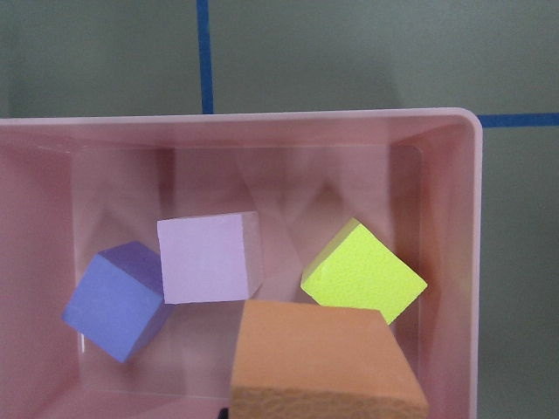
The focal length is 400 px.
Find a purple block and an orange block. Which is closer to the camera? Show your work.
Purple block: at (117, 307), depth ≈ 29.8 cm
Orange block: at (311, 361), depth ≈ 12.9 cm
Comparison: 12.9 < 29.8
Closer: orange block
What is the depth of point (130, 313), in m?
0.297
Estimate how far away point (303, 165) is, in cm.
33.5
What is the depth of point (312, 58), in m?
0.332
